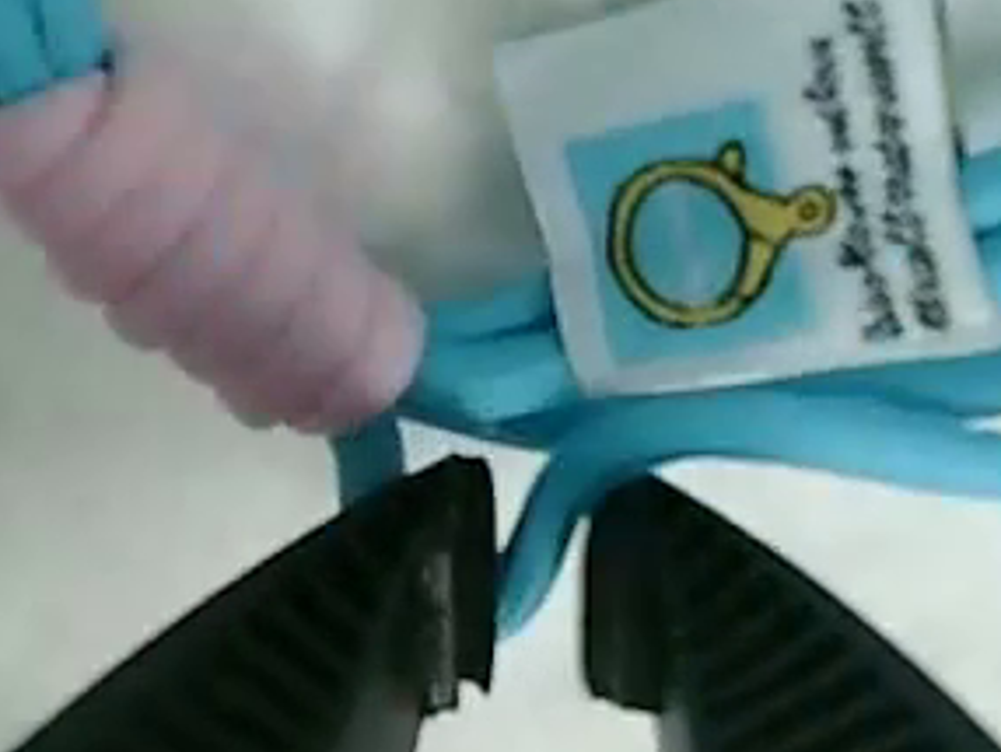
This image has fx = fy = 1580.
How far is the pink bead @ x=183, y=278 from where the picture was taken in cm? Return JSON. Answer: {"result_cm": 13.8}
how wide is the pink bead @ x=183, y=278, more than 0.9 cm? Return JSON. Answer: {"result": true}
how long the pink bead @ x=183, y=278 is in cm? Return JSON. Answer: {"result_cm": 4.2}
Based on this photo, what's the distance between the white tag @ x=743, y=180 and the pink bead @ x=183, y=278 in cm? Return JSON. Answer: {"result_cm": 5.0}
